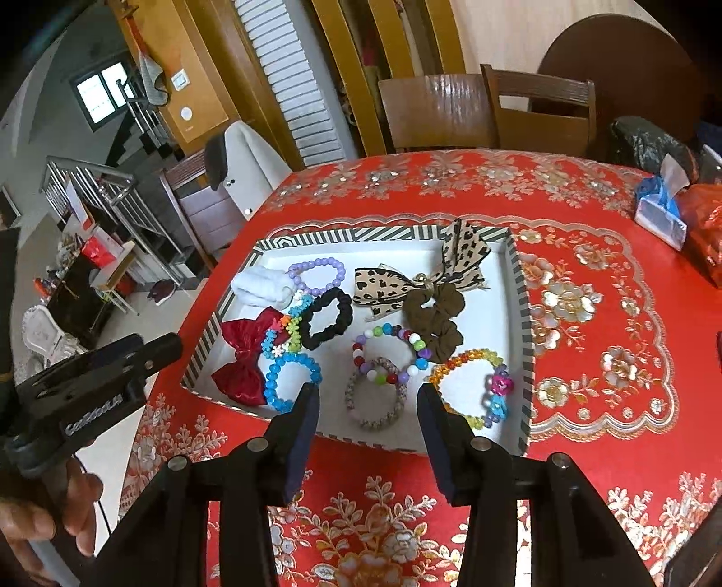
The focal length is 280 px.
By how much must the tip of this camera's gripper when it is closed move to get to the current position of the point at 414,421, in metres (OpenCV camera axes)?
(0.039, 0.044, 0.081)

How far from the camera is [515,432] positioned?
0.557 feet

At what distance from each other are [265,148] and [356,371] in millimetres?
823

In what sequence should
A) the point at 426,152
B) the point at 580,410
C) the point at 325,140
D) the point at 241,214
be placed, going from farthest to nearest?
the point at 325,140 → the point at 241,214 → the point at 426,152 → the point at 580,410

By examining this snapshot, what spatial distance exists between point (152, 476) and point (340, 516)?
25.5 cm

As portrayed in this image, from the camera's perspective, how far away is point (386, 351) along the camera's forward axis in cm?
25.4

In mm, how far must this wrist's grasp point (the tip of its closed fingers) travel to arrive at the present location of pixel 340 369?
128

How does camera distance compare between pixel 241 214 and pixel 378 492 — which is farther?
pixel 241 214

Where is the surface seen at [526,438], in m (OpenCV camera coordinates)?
(0.107, 0.077, 0.149)

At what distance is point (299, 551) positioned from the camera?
167 mm

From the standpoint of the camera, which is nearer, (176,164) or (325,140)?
(176,164)

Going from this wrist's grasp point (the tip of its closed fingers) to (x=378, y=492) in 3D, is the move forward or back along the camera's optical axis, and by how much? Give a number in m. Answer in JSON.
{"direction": "forward", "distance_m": 0.057}

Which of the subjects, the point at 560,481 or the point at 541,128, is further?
the point at 541,128

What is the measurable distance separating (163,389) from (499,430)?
15.95 inches

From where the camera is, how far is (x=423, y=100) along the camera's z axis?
68.3 cm

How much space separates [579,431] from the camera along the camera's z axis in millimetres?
164

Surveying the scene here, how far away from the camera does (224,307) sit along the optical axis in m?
0.32

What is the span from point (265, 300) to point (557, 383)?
318 millimetres

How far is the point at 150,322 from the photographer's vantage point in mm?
1784

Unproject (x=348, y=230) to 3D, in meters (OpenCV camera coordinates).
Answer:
(-0.018, -0.107, 0.318)

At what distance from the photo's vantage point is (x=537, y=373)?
8.04 inches

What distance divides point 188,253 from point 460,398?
231.3 centimetres

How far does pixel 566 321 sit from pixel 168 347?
33.3 centimetres

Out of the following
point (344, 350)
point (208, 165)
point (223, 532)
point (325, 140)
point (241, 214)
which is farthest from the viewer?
point (325, 140)

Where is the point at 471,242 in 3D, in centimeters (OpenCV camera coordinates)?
(10.3, -7.4, 24.4)

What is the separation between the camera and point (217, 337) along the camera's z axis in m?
0.30

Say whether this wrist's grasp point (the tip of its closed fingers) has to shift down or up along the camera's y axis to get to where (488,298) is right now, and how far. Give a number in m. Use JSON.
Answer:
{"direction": "up", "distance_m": 0.059}
